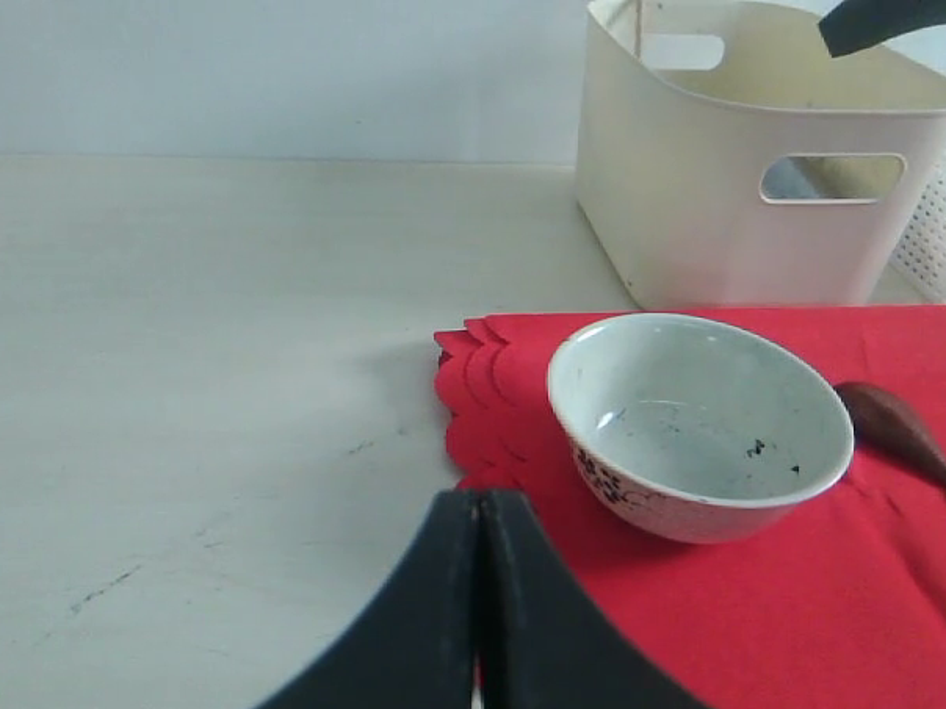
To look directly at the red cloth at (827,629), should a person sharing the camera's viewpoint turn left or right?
right
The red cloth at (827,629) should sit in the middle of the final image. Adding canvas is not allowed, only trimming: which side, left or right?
left
